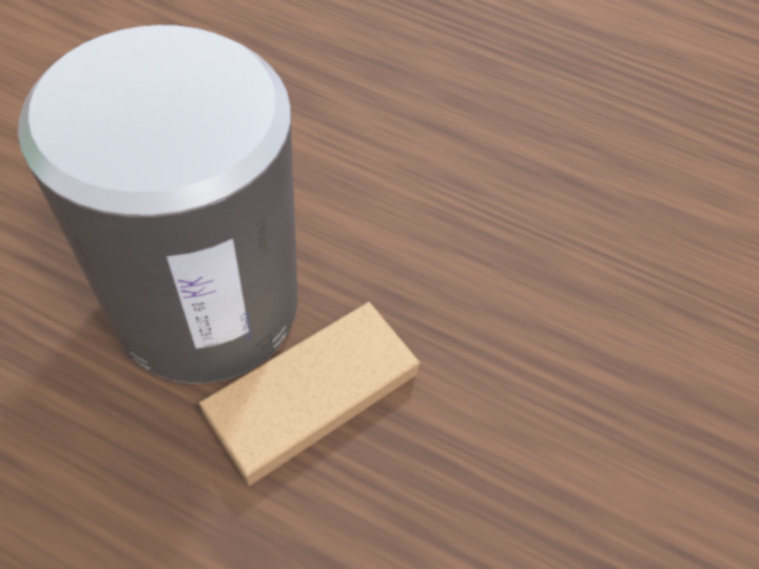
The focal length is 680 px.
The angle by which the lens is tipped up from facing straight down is 33 degrees.
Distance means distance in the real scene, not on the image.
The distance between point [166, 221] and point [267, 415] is 0.094 meters.
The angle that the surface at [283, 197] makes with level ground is 90 degrees.
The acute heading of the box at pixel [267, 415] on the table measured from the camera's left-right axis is 37 degrees.
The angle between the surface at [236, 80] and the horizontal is 0 degrees.
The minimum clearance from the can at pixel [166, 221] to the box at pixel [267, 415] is 0.004 meters.
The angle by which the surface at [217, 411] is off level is 0 degrees.
